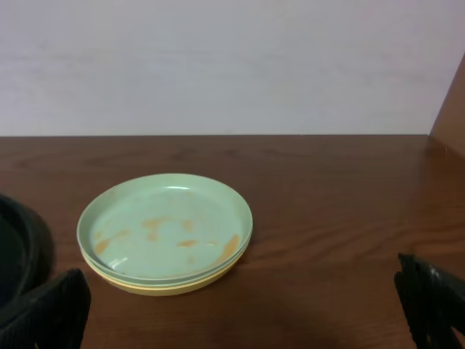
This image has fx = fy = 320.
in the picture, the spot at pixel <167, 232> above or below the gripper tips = above
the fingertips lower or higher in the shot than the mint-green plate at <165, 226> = lower
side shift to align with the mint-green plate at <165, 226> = left 8 centimetres
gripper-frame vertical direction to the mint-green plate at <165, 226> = down
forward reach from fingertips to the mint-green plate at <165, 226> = 23 centimetres
